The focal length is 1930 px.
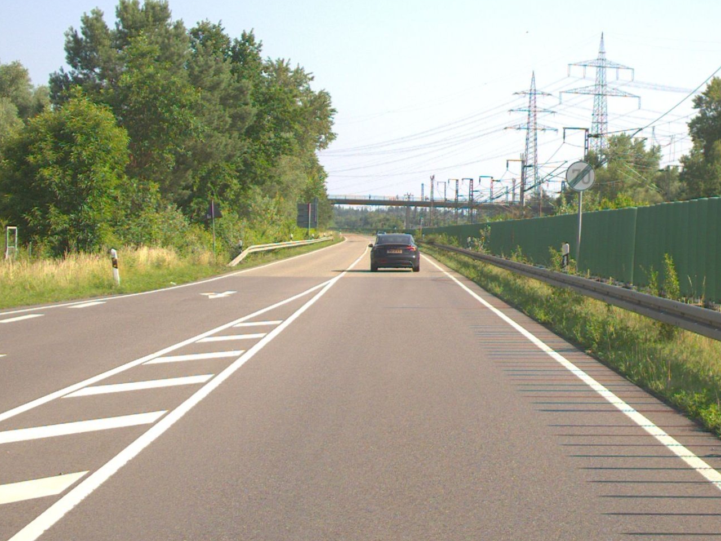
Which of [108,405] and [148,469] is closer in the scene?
[148,469]

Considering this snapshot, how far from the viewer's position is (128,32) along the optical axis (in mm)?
77691

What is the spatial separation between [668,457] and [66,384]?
7488 millimetres

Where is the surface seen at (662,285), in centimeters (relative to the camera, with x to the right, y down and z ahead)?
(437, 22, 2782)

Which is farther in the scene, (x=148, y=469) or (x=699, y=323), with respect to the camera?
(x=699, y=323)

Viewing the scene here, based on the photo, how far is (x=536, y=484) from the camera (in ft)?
37.4

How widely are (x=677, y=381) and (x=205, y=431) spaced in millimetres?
5593

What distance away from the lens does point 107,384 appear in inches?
739

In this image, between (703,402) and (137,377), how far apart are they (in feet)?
20.3

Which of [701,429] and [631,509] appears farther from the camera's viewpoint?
[701,429]

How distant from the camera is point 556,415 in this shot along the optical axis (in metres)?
15.8

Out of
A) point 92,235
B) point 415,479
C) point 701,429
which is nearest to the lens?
point 415,479

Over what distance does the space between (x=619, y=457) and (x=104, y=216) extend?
1879 inches

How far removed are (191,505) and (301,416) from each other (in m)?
4.96

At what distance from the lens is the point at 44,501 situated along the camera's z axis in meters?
10.7

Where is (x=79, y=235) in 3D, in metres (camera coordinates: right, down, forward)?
(-8.75, -1.08, 60.41)

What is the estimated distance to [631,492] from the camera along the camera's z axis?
440 inches

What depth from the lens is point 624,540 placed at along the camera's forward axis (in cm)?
939

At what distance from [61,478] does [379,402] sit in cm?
562

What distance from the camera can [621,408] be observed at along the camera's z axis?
16326mm

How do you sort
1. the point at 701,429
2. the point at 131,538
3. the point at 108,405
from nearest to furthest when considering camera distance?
the point at 131,538 → the point at 701,429 → the point at 108,405

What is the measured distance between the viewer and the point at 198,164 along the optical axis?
7933 cm

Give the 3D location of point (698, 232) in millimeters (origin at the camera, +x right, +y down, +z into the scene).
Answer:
(4293, -476, 24367)
